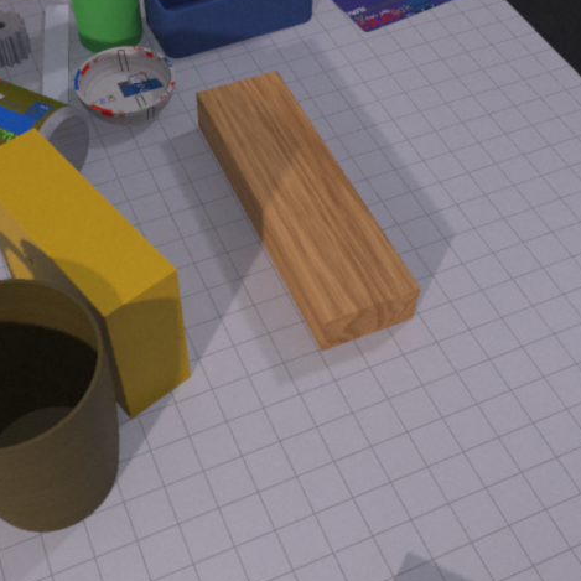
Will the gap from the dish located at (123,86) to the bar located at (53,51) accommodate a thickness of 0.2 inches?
Yes
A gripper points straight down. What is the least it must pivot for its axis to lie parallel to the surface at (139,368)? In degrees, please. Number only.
0
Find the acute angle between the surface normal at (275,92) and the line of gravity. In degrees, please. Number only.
0
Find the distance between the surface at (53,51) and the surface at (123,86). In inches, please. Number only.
2.5
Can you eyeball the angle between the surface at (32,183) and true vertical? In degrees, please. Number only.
90
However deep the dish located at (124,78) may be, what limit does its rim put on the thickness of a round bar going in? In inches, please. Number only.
2.3
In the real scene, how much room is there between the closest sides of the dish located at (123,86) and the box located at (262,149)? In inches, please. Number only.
0.8
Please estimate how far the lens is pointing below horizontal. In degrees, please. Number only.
54
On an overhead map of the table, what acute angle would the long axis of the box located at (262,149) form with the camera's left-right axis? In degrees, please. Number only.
66
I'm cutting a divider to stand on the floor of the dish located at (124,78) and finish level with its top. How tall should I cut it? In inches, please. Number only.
0.6
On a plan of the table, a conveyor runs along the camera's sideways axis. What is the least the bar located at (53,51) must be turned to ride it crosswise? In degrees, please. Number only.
11
